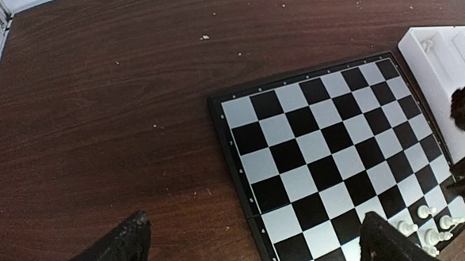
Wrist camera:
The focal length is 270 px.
I wonder which is closer to the gripper fingertips, the white pawn at [424, 212] or the board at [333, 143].
Answer:
board
